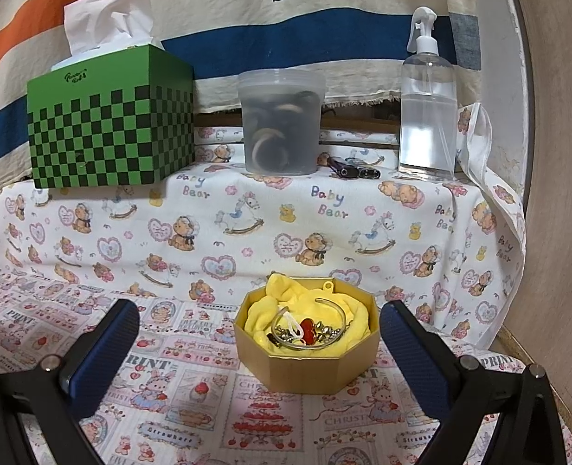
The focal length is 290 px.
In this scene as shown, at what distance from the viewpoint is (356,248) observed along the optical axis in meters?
0.27

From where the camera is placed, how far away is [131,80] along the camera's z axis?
7.77 inches

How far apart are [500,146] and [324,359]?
0.35m

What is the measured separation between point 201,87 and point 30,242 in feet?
1.07

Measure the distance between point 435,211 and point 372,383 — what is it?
17.5cm

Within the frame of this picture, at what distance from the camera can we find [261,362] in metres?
0.20

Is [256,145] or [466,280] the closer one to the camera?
[256,145]

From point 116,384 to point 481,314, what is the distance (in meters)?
0.42

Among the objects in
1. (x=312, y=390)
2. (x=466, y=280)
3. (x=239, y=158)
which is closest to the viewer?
(x=312, y=390)

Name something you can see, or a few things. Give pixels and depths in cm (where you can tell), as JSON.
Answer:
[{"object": "silver bangle", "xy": [309, 319]}, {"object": "green checkered tissue box", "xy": [110, 124], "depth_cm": 21.2}, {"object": "octagonal tan jewelry box", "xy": [309, 370], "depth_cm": 18.4}, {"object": "clear spray bottle", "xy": [427, 110]}]

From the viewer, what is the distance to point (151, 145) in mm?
223

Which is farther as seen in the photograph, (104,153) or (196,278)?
(196,278)

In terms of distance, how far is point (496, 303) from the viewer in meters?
0.29

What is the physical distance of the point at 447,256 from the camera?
0.27 meters

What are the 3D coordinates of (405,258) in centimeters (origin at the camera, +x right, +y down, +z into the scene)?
(12.5, 2.8, 27.7)

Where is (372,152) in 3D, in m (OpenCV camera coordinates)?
(0.115, -0.103, 0.350)

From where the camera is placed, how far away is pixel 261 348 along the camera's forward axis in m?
0.19

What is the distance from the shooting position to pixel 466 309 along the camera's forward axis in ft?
1.01
